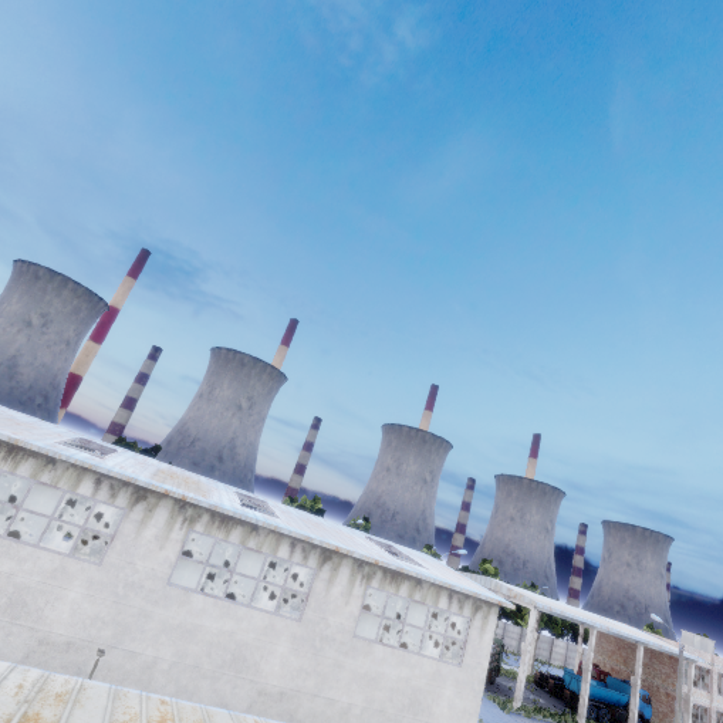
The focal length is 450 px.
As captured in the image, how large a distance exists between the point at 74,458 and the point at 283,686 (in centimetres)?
1193

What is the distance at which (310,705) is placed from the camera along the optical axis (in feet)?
59.2

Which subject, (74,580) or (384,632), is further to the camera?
(384,632)

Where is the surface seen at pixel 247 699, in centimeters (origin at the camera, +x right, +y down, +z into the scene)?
(-435, 1293, 1726)

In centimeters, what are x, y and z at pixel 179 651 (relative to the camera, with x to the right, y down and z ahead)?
(-677, 1081, 1676)

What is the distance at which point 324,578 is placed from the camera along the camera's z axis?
19290 millimetres

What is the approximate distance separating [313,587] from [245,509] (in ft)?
14.3

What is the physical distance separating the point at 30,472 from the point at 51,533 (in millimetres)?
32820

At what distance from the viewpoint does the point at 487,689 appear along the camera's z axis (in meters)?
40.8

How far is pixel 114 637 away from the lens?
1608 centimetres

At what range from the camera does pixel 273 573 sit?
3362 centimetres

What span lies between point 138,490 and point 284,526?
19.7 ft

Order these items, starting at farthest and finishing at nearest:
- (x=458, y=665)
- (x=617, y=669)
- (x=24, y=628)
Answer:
(x=617, y=669), (x=458, y=665), (x=24, y=628)

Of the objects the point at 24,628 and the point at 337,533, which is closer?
the point at 24,628

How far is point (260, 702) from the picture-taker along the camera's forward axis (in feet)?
57.1

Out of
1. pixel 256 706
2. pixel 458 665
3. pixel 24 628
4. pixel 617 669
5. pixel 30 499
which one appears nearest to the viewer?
pixel 24 628

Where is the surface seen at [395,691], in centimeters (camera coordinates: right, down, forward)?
(141, 1408, 1942)

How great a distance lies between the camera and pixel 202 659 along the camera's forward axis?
668 inches

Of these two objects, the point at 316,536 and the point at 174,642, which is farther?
the point at 316,536

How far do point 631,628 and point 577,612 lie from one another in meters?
10.8

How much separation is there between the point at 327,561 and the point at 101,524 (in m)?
19.4

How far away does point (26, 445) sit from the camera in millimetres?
15956

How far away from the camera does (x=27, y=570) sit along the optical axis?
15552mm
